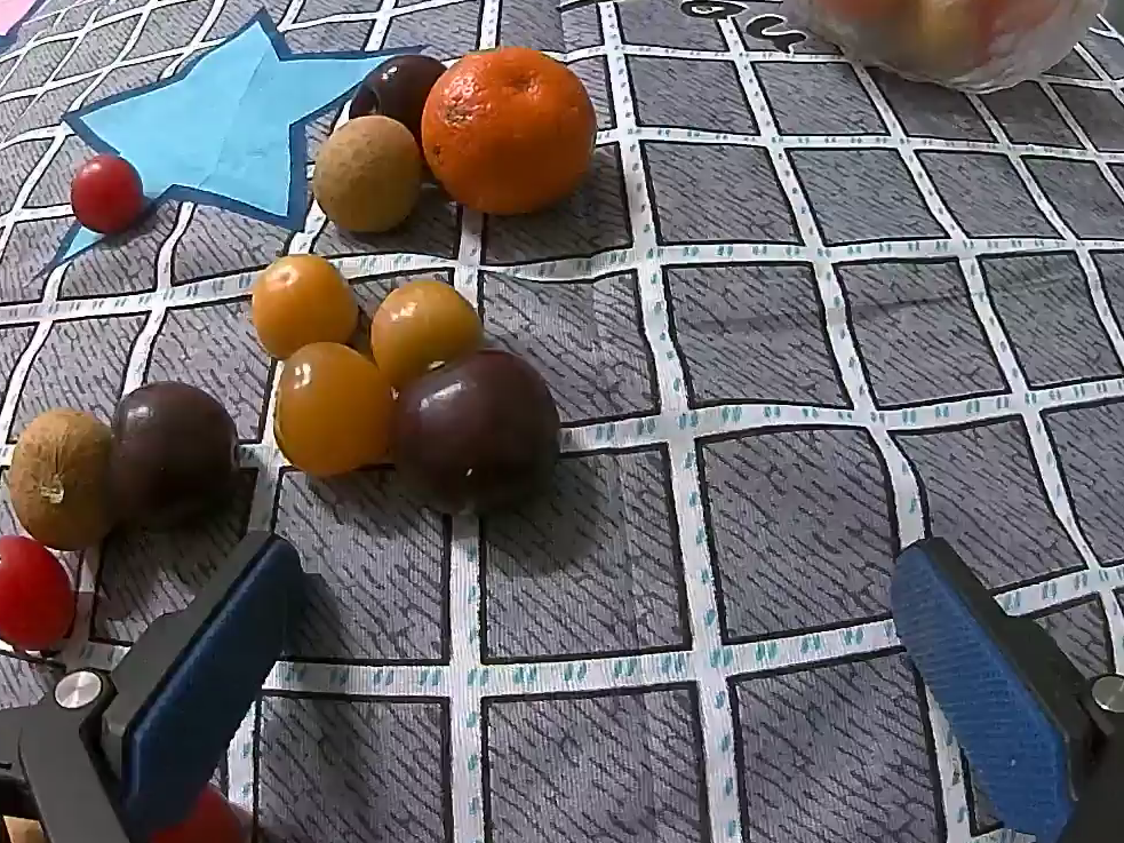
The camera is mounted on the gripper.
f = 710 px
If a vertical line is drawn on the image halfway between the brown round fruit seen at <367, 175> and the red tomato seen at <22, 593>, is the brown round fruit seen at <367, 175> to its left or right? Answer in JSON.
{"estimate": "right"}
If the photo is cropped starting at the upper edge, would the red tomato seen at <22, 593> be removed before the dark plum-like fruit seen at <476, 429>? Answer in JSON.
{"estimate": "no"}
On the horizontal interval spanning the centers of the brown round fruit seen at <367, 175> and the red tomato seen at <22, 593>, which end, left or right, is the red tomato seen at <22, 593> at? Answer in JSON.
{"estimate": "left"}
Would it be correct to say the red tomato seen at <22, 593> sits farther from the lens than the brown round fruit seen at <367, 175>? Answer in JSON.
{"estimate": "no"}
